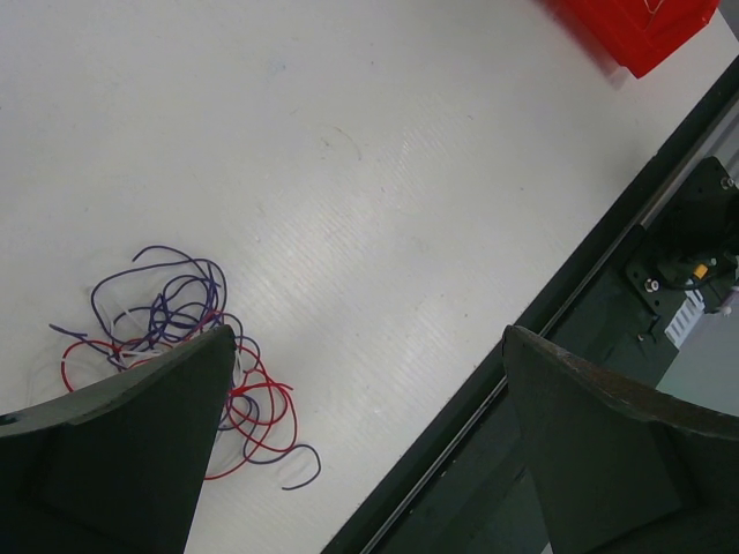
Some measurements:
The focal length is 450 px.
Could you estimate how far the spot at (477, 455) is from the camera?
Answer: ~39.8 cm
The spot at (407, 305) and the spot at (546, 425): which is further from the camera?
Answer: the spot at (407, 305)
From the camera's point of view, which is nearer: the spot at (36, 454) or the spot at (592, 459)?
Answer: the spot at (36, 454)
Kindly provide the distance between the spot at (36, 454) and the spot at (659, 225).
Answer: ~55.4 cm
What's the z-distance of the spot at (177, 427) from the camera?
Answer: ~10.6 cm
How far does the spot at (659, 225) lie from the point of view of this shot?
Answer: ~48.0 cm
